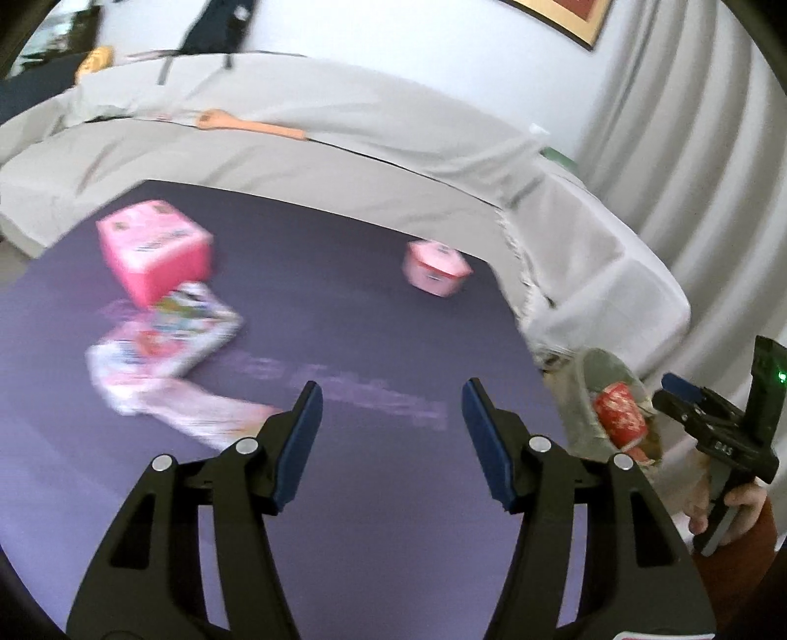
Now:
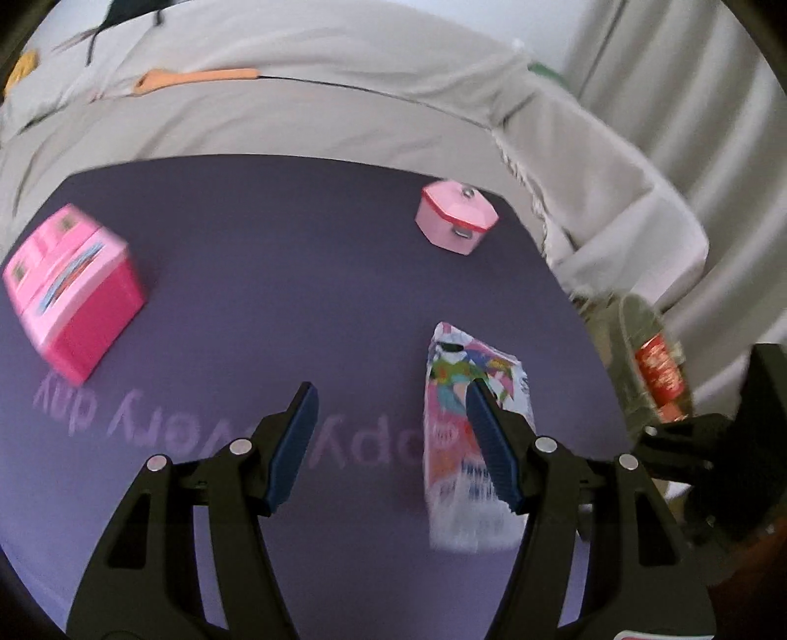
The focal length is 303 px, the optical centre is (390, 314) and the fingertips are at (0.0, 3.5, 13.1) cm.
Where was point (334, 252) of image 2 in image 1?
[338, 280]
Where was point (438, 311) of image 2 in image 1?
[415, 338]
